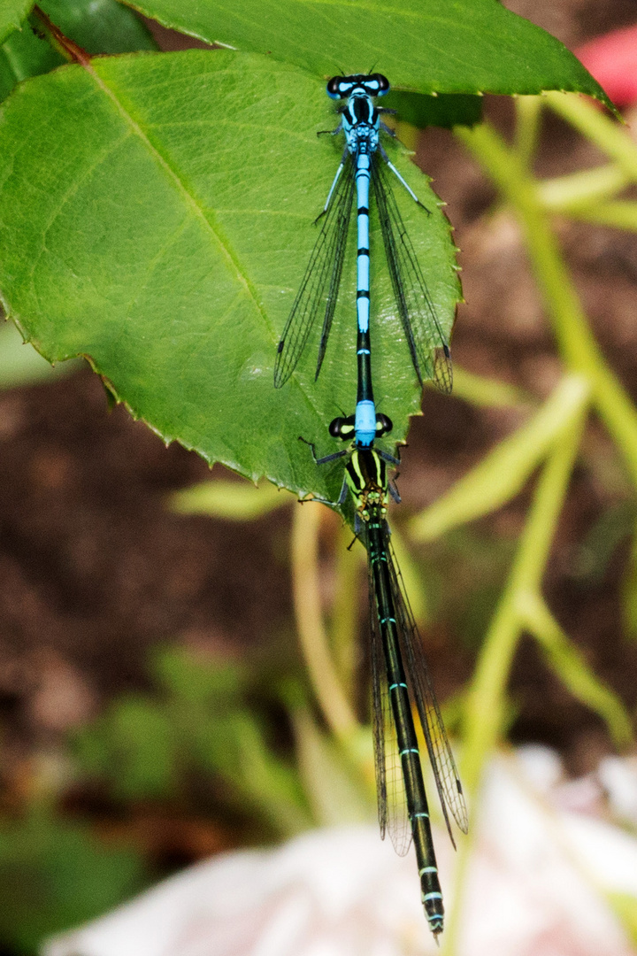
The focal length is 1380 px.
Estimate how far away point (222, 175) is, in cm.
9.5
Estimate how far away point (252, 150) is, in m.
0.095
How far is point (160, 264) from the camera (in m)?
0.093
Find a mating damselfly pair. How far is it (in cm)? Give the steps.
Position in the image: (374, 481)
Opposite edges: (348, 80), (434, 930)
Size in pixels = √((434 - 348)² + (930 - 80)²) = 854 px
Actual size ≈ 6.3 cm
Distance = focal length × actual size / size in pixels = 1380 × 6.3 / 854 = 10.2 cm
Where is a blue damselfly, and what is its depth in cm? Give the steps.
Position in the image: (334, 246)
Opposite edges: (357, 73), (372, 429)
Size in pixels = √((372 - 357)² + (429 - 73)²) = 356 px
Actual size ≈ 2.5 cm
Distance = focal length × actual size / size in pixels = 1380 × 2.5 / 356 = 9.7 cm
